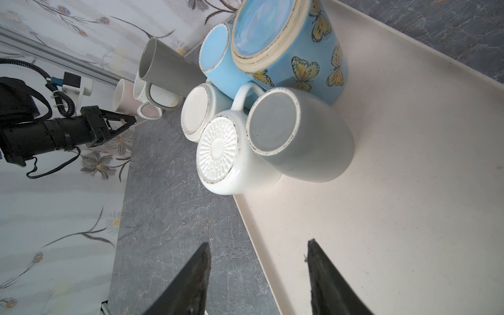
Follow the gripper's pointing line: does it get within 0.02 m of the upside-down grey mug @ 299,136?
nope
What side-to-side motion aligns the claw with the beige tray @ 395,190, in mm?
right 127 mm
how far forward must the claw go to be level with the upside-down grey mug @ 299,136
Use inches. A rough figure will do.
2 in
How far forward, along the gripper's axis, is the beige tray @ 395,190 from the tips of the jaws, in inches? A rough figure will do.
3 in
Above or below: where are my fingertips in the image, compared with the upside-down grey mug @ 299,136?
below
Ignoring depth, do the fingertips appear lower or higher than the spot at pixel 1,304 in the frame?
higher
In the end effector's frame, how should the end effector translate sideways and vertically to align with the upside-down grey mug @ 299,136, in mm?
right 30 mm / up 42 mm
